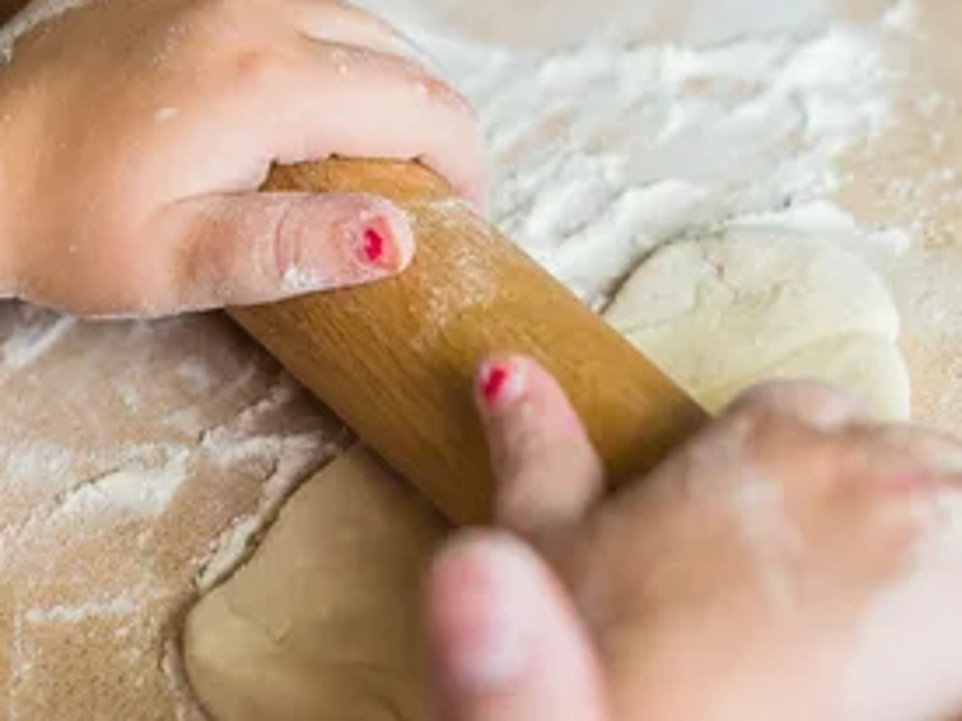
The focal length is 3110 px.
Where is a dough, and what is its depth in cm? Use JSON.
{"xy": [383, 537], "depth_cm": 46.7}
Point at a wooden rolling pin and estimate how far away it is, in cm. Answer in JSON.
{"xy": [418, 309], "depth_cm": 45.7}
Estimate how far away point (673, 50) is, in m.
0.543
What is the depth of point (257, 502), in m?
0.477
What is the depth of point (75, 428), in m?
0.489
